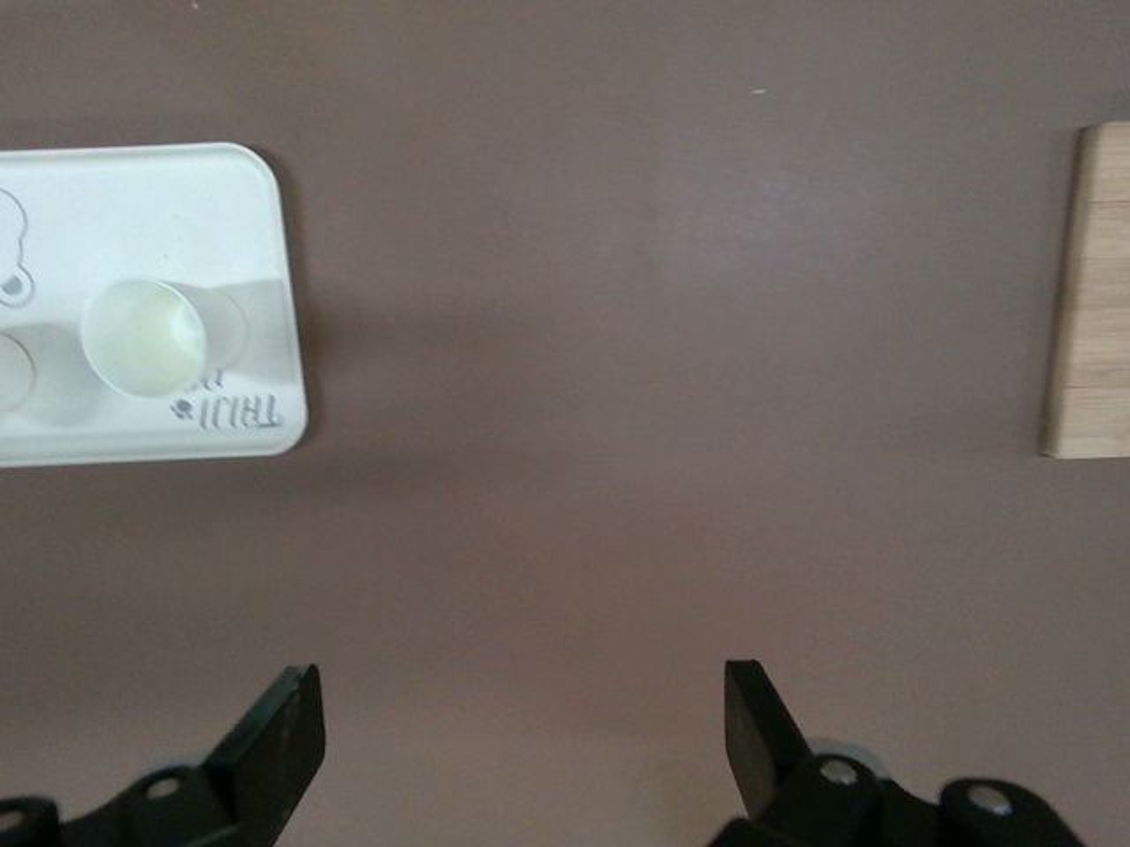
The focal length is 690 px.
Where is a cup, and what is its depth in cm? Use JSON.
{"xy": [147, 337], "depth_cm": 45.9}
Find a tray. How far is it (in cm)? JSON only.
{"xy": [196, 196], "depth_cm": 47.7}
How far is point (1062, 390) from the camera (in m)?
0.505
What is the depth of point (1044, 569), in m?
0.549
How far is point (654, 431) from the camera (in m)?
0.521
